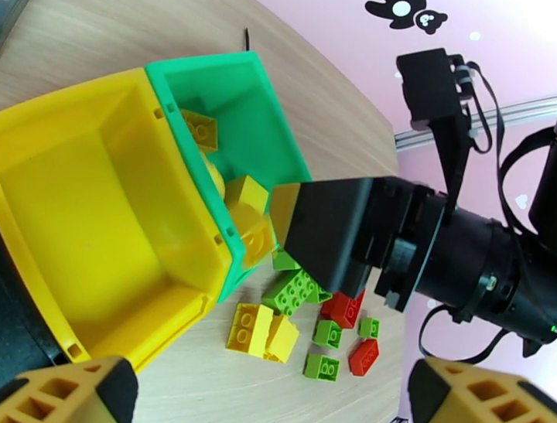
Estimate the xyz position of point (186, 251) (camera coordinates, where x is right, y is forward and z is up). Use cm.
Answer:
(-6.5, 22.2, -2.8)

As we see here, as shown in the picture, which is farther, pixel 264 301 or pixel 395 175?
pixel 395 175

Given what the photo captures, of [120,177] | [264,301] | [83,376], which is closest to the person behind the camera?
[83,376]

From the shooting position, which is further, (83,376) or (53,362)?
(53,362)

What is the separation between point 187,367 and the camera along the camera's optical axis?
252mm

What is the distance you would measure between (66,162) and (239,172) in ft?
0.568

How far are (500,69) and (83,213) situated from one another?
737 millimetres

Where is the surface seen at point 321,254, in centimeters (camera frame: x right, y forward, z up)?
(2.2, 16.2, -2.2)

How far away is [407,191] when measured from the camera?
143mm

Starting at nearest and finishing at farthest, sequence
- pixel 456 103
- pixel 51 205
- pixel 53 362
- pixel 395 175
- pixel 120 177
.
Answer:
pixel 53 362, pixel 456 103, pixel 51 205, pixel 120 177, pixel 395 175

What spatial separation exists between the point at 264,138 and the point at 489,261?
217 millimetres

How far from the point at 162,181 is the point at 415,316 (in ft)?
2.318

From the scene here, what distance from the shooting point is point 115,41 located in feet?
0.791

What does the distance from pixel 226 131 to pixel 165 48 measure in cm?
11.1

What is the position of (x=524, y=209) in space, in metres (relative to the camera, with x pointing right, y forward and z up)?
(0.569, 0.583, 0.010)

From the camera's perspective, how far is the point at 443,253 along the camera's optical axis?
0.153 meters

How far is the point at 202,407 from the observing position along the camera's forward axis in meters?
0.252

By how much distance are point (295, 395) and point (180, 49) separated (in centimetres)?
41.5

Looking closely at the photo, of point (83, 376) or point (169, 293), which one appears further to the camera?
point (169, 293)

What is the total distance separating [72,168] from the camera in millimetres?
203

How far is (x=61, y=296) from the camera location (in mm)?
181

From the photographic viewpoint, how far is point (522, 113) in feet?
1.913

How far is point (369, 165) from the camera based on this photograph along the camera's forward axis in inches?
23.66
